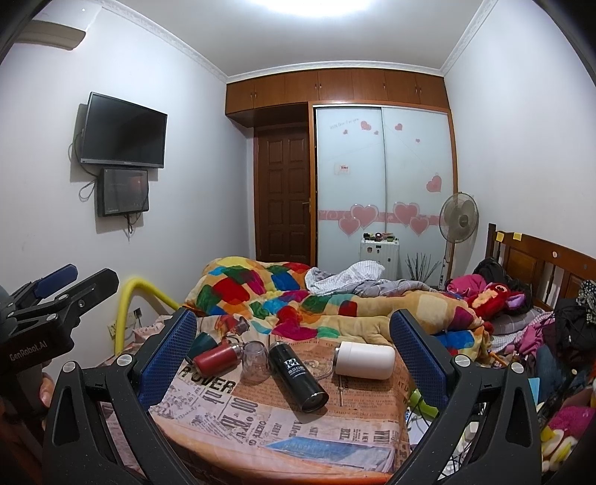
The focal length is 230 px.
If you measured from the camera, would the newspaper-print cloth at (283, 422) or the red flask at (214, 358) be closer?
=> newspaper-print cloth
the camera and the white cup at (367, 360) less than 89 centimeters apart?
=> Yes
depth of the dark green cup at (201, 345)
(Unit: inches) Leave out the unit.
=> 20.8
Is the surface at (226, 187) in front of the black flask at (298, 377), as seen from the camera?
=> No
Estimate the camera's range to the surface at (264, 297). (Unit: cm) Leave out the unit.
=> 113.0
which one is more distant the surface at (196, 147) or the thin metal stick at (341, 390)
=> surface at (196, 147)
